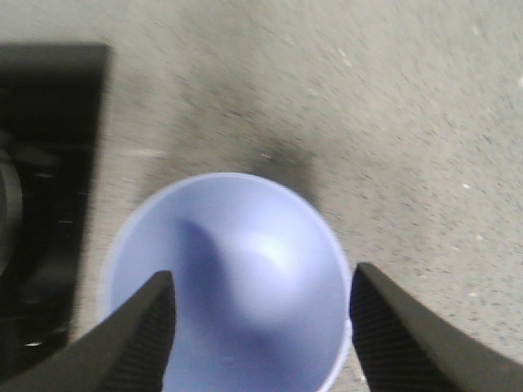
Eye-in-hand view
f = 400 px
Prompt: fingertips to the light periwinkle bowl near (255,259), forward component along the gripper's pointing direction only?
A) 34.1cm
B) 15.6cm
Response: B

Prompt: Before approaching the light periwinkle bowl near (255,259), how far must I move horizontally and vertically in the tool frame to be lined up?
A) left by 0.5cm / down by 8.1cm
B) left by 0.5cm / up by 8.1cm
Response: A

